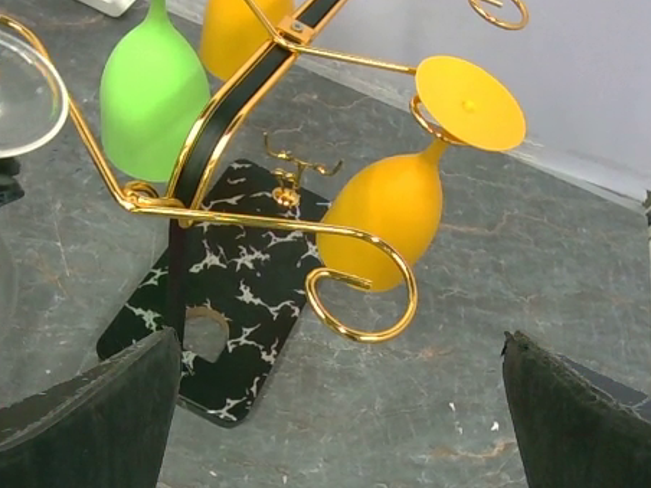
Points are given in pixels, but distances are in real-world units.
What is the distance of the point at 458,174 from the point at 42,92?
0.549m

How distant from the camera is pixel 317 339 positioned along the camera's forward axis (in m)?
0.540

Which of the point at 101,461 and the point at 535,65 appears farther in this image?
the point at 535,65

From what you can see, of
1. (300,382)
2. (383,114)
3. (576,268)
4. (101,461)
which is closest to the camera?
(101,461)

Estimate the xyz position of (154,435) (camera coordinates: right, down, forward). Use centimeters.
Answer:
(-3.9, 4.4, 12.8)

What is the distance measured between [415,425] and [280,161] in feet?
1.075

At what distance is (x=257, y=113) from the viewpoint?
2.255 ft

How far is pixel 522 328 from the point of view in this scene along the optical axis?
23.80 inches

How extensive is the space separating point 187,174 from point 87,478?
205mm

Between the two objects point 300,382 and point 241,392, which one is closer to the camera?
point 241,392

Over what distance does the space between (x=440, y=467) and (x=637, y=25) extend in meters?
0.512

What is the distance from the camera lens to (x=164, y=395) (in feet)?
0.446

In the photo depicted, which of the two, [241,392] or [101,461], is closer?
[101,461]

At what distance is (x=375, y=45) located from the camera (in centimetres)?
70.8

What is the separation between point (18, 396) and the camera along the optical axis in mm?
450

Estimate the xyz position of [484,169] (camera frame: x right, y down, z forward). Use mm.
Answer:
(208, -97, 733)

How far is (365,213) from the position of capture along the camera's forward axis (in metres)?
0.393

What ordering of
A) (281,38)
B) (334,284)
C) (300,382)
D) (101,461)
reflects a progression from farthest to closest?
(334,284), (300,382), (281,38), (101,461)

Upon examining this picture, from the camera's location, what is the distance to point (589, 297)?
2.147 ft

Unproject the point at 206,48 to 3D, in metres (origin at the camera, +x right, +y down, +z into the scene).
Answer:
(-0.104, -0.172, 0.514)

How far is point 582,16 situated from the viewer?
2.031ft

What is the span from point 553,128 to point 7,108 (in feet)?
2.199

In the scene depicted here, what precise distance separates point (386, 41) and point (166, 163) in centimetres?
38.5
